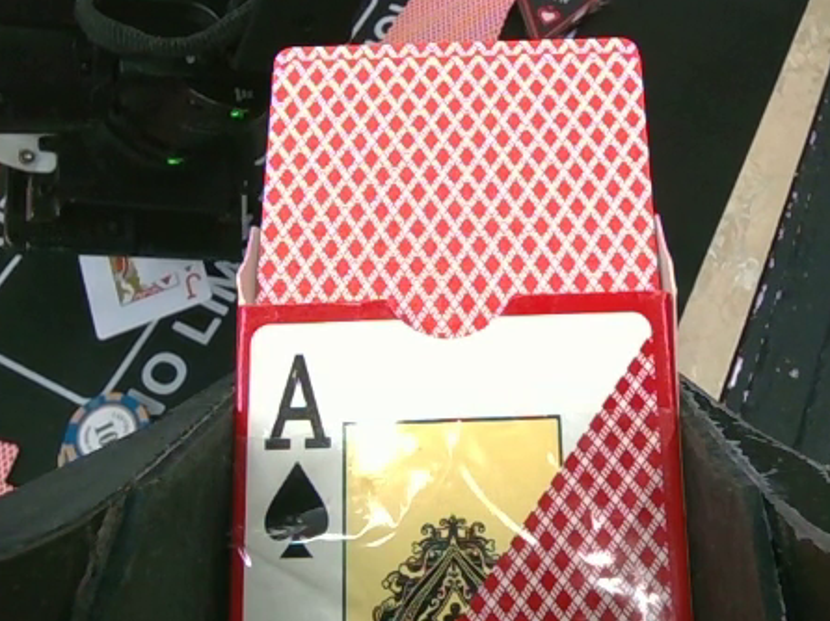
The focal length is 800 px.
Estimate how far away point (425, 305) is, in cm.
11.8
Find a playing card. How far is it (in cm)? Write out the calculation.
Position in the image: (146, 290)
Edge pixels: (87, 299), (205, 273)
Span in pixels = sqrt((205 - 87)**2 + (299 - 273)**2) = 121 px
Real span ~ 6.5 cm
Depth = focal length * real span / span in pixels = 800 * 6.5 / 121 = 43.0 cm
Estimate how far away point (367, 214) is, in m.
0.124
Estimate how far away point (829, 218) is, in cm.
45.7
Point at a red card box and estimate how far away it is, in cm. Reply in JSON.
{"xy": [456, 192], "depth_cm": 12.5}
